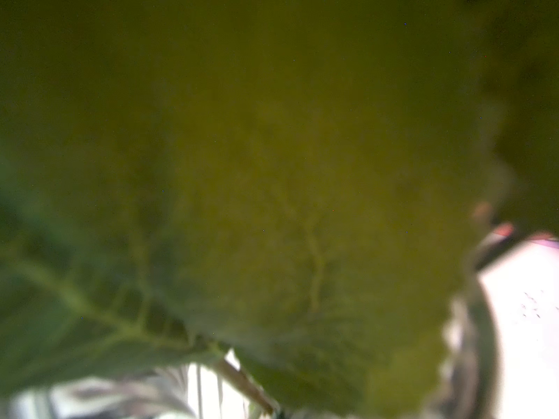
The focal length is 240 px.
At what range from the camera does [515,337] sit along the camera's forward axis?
10.31 inches

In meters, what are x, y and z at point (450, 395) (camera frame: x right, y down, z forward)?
(0.046, 0.047, 0.062)

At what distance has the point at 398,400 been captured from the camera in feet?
0.231

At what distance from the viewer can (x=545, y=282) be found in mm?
331

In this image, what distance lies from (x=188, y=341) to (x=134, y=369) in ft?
0.041

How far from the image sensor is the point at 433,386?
0.227 feet

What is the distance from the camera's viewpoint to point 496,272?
34.9 centimetres

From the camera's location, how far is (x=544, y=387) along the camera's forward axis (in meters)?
0.221

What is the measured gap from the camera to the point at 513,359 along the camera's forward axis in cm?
24.3

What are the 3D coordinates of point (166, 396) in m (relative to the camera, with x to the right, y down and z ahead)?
(-0.039, 0.061, 0.082)

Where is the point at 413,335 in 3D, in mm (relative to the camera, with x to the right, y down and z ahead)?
(35, 31, 60)

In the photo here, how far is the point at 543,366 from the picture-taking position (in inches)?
9.30

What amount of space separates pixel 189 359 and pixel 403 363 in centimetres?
5.8

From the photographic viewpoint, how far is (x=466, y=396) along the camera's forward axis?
0.425 feet
